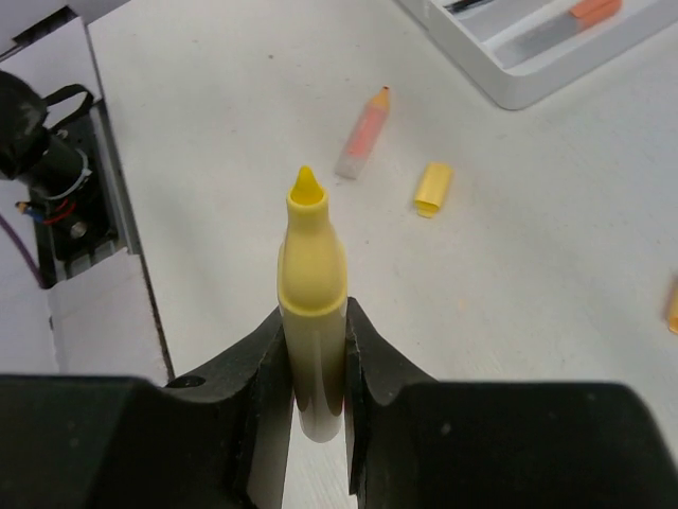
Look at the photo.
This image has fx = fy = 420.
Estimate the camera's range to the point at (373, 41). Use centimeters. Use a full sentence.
From where the picture was taken, the point at (373, 41) is about 44.4 centimeters away.

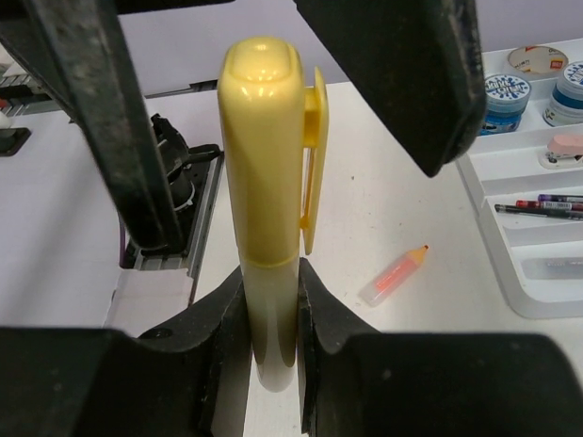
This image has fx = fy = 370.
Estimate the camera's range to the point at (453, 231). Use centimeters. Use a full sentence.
From where the picture was taken, the point at (453, 231) is about 46.0 centimeters away.

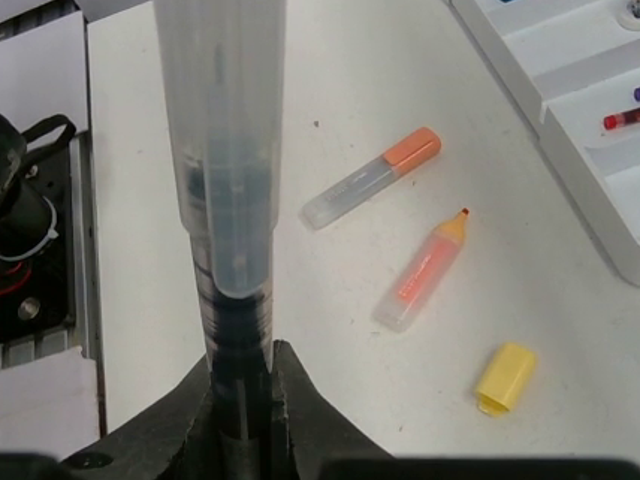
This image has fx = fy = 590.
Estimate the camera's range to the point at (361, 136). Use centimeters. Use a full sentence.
From where the picture was taken, the point at (361, 136) is about 49.3 centimeters away.

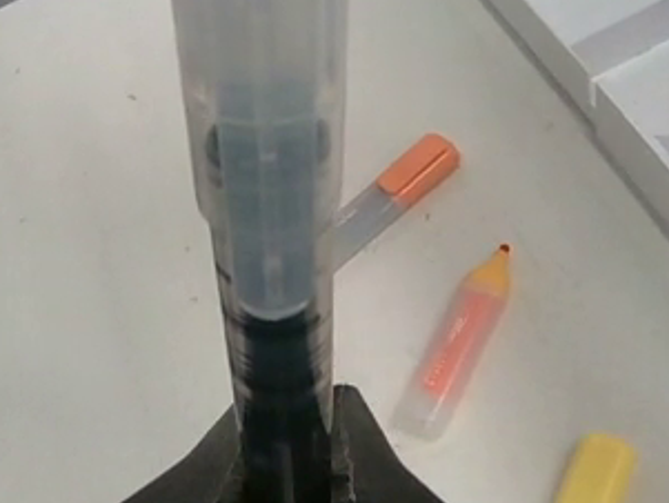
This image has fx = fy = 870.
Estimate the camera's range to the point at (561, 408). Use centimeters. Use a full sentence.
From where the picture was taken, the point at (561, 408) is about 38.1 centimeters away.

